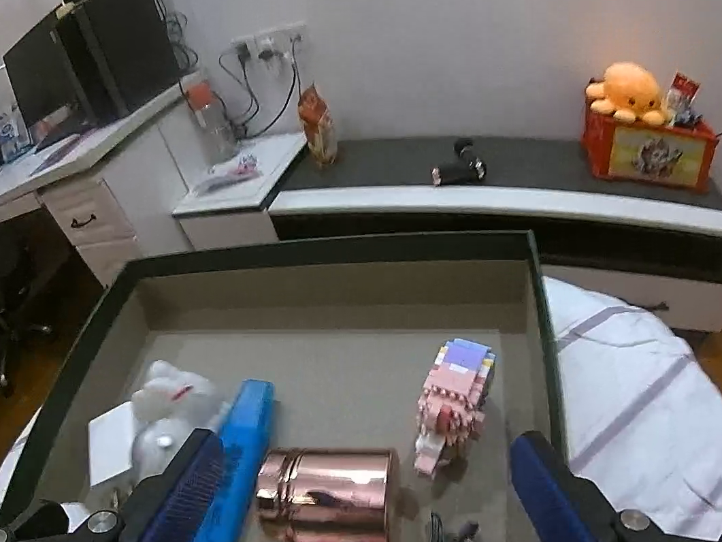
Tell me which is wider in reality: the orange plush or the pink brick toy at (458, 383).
the orange plush
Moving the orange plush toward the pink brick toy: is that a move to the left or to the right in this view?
left
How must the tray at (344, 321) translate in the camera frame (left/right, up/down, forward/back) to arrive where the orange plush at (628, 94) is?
58.9 cm right; 50.3 cm up; 41.5 cm forward
